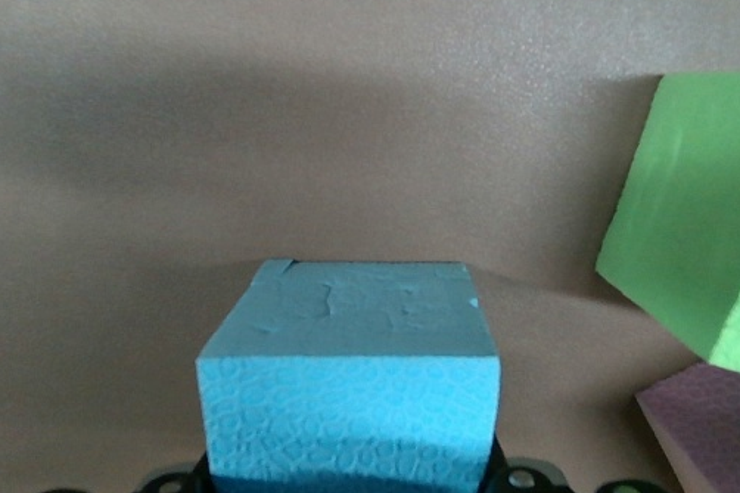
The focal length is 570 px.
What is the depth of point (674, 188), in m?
0.141
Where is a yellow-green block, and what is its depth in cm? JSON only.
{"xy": [737, 236], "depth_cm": 11.5}
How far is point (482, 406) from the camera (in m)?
0.114
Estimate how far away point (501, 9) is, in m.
0.152
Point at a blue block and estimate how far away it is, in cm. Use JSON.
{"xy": [351, 375], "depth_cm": 11.1}
